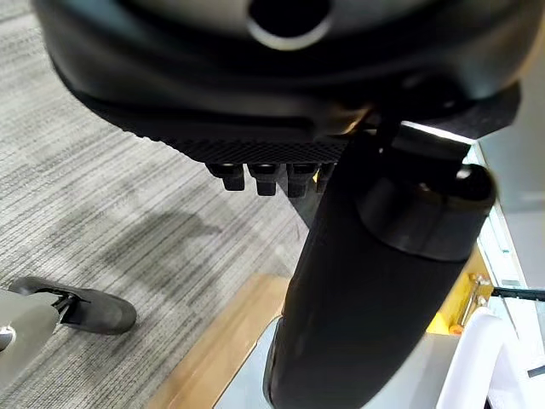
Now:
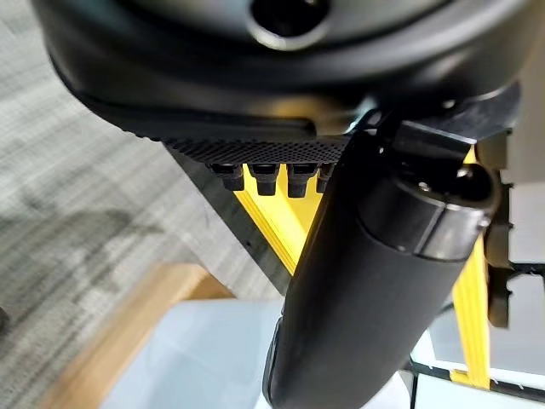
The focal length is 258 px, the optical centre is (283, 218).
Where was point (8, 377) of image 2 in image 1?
[134, 368]
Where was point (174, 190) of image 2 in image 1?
[270, 205]
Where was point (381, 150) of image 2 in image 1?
on the gripper
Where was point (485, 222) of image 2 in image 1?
on the gripper
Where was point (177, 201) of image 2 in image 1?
[273, 216]
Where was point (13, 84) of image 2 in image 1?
hidden
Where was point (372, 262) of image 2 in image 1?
on the gripper
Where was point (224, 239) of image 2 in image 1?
hidden
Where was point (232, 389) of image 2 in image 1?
out of view
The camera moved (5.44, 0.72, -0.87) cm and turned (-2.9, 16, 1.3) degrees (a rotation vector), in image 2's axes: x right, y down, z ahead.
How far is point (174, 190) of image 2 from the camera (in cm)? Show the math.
In image 1: (270, 205)
Lens distortion: small
With the camera's turn undone = (270, 205) rotated by (2.9, -16, -1.3) degrees = (194, 192)
Shift in x = 194 − 174 = 20 px
Pixels from centre = 194 − 283 = -89 px
Depth = (focal length × move right − pixels from centre × move ahead) / shift = (258 × 5.44 − (-89) × (-0.87)) / 20 = (1403.52 − 77.43) / 20 = 1326.09 / 20 = 66.3 cm
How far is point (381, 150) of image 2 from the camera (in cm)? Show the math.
In image 1: it moves with the camera, so can't triangulate
Depth by eye ≈ 5.6 cm
